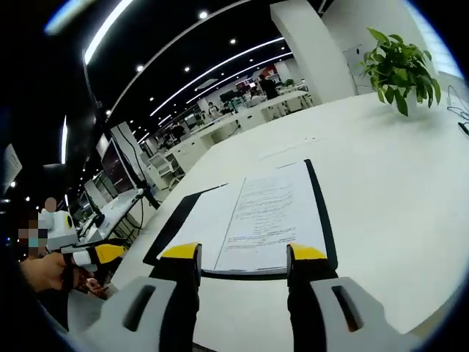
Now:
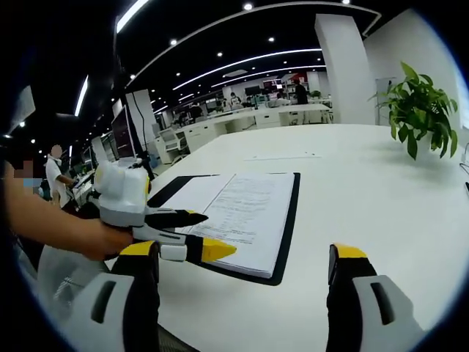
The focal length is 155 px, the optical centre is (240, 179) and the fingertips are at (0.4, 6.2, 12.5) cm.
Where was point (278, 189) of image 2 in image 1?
[296, 180]
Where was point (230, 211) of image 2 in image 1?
[258, 215]
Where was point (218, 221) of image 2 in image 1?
[249, 228]
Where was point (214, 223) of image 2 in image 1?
[246, 232]
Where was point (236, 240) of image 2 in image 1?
[277, 241]
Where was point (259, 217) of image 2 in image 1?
[290, 211]
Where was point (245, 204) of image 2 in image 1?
[271, 203]
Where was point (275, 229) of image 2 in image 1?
[312, 216]
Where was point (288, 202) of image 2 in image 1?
[311, 188]
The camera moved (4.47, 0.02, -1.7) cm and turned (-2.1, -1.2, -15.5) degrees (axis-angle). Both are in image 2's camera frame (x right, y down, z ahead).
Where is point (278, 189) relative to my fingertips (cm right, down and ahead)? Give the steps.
Match in image 1: (296, 180)
Lens distortion: too large to triangulate
Estimated depth ≈ 36.0 cm
Right of the camera = (x − centre x) × depth / focal length = (278 − 240) × 36.0 / 155 = 8.8 cm
Down from the camera = (y − centre y) × depth / focal length = (189 − 179) × 36.0 / 155 = 2.3 cm
From the fingertips = (right, down, depth) − fingertips = (8.8, 2.3, 36.0) − (0.4, 6.2, 12.5) = (8.4, -3.9, 23.5) cm
Between the fingers? no
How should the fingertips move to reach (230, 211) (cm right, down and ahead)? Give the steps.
Match in image 1: (258, 215)
Lens distortion: small
Corrected for the turn = (258, 215) rotated by (2.1, 1.2, 15.5) degrees = (252, 213)
Disparity in x = 252 − 230 = 22 px
Pixels from centre = 252 − 240 = 12 px
Depth = (focal length × move right − pixels from centre × move ahead) / disparity = (155 × 4.47 − 12 × (-1.7)) / 22 = (692.85 − (-20.4)) / 22 = 713.25 / 22 = 32.4 cm
Right of the camera ≈ -2.2 cm
Down from the camera ≈ 6.8 cm
From the fingertips = (right, down, depth) − fingertips = (-2.2, 6.8, 32.4) − (0.4, 6.2, 12.5) = (-2.6, 0.6, 19.9) cm
Between the fingers? no
